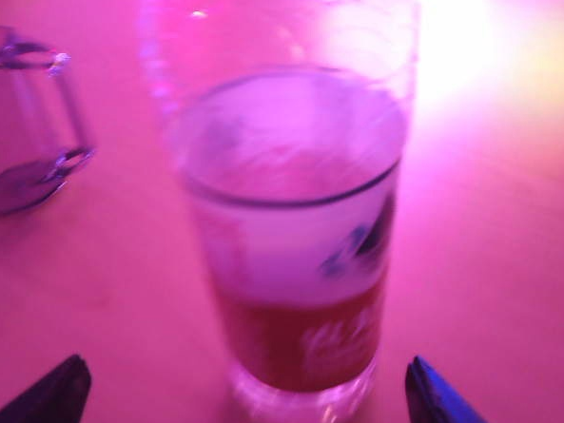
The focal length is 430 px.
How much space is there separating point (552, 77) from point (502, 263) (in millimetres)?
237

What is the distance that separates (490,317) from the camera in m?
0.21

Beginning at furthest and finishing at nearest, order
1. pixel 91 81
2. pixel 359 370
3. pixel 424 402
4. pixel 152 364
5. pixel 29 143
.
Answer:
pixel 91 81, pixel 29 143, pixel 152 364, pixel 359 370, pixel 424 402

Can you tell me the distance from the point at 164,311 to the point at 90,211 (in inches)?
4.33

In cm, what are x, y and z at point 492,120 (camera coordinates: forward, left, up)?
(33.9, -16.6, 7.2)

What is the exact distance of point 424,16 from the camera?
0.51 metres

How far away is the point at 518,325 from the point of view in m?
0.21

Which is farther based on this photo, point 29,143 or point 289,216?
point 29,143

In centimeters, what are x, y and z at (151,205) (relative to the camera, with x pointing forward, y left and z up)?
(30.0, 9.0, 0.4)

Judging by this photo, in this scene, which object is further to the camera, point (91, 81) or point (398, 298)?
point (91, 81)

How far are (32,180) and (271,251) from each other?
24.5cm

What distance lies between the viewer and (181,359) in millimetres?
213

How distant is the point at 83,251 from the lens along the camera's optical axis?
27.4 cm

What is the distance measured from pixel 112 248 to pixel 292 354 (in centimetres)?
17.3

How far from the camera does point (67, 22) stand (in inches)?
23.75

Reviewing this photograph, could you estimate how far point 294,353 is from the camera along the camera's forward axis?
0.14m

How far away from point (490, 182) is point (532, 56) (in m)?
0.21

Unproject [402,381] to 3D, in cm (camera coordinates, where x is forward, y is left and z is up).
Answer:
(19.4, -5.4, -7.6)

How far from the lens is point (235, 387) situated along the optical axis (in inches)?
7.61

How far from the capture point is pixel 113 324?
23.1cm

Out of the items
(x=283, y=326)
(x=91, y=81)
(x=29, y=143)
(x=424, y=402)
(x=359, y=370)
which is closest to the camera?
(x=424, y=402)

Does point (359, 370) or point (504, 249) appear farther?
point (504, 249)

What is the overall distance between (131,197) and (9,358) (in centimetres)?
12.5
